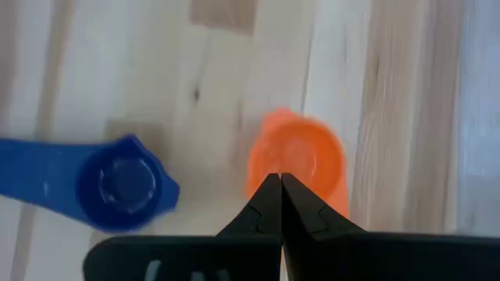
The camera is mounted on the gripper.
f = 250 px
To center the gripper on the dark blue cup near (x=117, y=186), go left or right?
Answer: My answer: left.
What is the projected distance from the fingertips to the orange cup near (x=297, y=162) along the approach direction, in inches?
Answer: 2.6 in ahead.
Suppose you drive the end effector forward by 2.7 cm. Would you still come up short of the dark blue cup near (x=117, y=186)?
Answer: yes
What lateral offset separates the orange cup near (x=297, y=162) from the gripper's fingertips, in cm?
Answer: 2.1 cm right.
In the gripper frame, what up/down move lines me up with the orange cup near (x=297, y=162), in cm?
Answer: It's 2.1 cm down.
